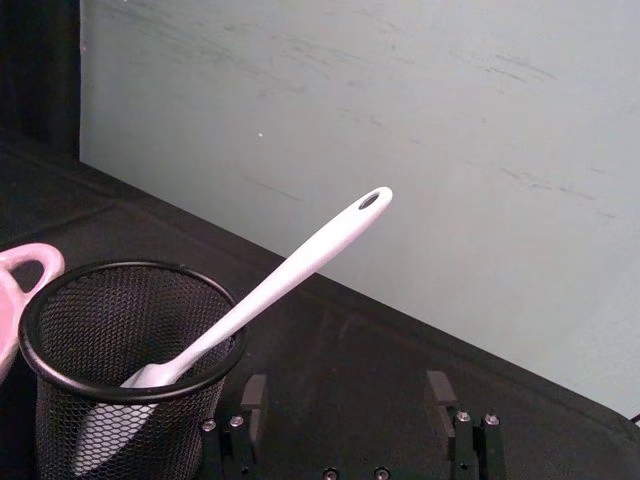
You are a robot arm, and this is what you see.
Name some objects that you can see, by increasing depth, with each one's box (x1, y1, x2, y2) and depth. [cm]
1. white spatula: [73, 187, 392, 476]; 14.4 cm
2. black mesh cup: [20, 262, 246, 480]; 19.5 cm

